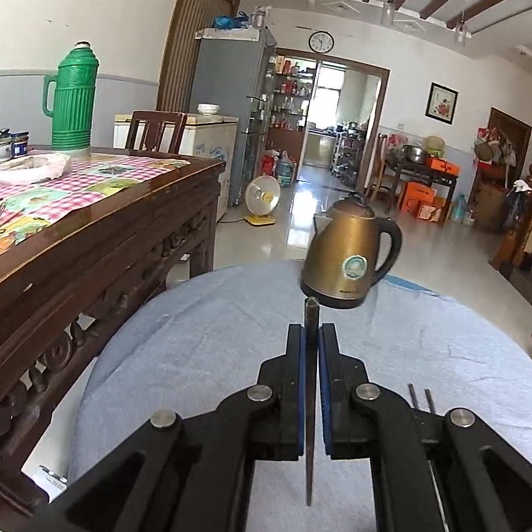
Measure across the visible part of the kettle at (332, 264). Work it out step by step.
Actual size ≈ 22.3 cm
Endpoints: (308, 295), (375, 214)
Apparent size = √((375 - 308)² + (295 - 214)²) = 105 px
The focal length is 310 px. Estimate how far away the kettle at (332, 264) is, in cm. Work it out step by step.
Distance = focal length · actual size / apparent size = 310 · 22.3 / 105 = 65.8 cm
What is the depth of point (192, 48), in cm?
230.9
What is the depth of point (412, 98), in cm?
411.8
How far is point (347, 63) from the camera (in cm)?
394.4
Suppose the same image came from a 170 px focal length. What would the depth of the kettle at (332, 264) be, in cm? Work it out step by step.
Distance = focal length · actual size / apparent size = 170 · 22.3 / 105 = 36.1 cm
